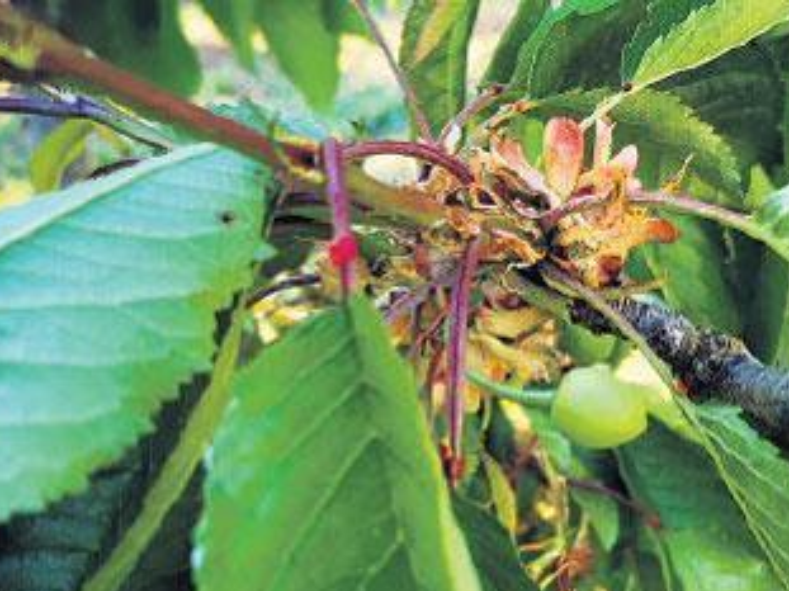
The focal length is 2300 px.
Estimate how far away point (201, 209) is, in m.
0.253
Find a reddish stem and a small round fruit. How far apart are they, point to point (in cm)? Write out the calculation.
Reddish stem: pixel (457, 361), depth ≈ 26.1 cm
Small round fruit: pixel (597, 409), depth ≈ 28.8 cm
Gap in the image plane ≈ 1.5 cm
Depth gap = 28.8 − 26.1 = 2.7 cm
Distance = √(gap in the image plane² + depth gap²) = √(1.5² + 2.7²) = 3.1 cm
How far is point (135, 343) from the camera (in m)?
0.238
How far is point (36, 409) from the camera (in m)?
0.230
